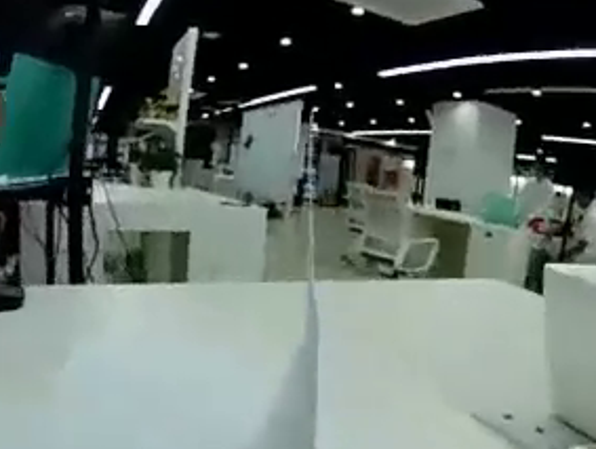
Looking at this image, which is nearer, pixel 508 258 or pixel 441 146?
pixel 508 258

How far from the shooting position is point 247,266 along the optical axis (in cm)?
213.7

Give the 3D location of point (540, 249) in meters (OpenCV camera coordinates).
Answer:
(2.126, 0.166, 3.483)

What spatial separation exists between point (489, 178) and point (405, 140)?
1.180 meters

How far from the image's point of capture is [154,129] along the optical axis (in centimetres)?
332.9

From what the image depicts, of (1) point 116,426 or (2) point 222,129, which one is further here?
(2) point 222,129

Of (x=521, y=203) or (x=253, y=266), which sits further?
(x=521, y=203)

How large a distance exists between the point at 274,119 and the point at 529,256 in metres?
2.493

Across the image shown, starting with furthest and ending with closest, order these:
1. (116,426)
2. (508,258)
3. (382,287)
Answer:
(508,258) > (382,287) > (116,426)

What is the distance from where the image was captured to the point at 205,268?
2080mm

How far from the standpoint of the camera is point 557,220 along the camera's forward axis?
11.493 ft

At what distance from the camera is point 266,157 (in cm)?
282.3

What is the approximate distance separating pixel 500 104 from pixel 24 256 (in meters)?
5.584

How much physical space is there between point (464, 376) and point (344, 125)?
5.138 metres

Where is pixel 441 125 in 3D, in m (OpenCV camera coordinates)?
(1.771, -1.273, 5.257)

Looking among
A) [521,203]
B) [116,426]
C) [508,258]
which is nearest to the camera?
[116,426]

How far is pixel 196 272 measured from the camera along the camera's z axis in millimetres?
2071

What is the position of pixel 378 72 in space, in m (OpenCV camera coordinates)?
(0.959, -1.867, 5.128)

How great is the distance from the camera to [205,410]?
321mm

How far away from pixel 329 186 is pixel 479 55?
2.345m

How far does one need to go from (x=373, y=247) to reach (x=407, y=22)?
2.045m

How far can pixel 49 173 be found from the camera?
0.851 m

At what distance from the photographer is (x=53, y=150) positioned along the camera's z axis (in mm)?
850
